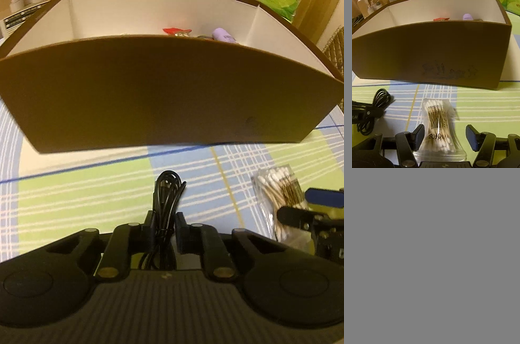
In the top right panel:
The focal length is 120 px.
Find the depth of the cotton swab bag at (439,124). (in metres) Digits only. 0.132
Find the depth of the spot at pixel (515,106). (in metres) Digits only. 0.168
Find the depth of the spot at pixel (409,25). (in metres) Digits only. 0.141
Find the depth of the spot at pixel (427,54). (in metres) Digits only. 0.174
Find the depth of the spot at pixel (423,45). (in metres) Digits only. 0.163
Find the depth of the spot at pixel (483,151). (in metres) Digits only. 0.063
